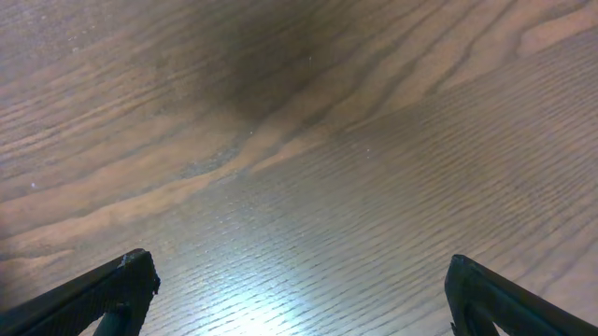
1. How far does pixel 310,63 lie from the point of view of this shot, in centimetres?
22.3 centimetres
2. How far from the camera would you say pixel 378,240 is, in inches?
8.8 inches
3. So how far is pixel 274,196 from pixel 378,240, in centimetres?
8.3 centimetres
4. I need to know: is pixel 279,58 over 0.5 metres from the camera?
no
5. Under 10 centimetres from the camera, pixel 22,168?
no
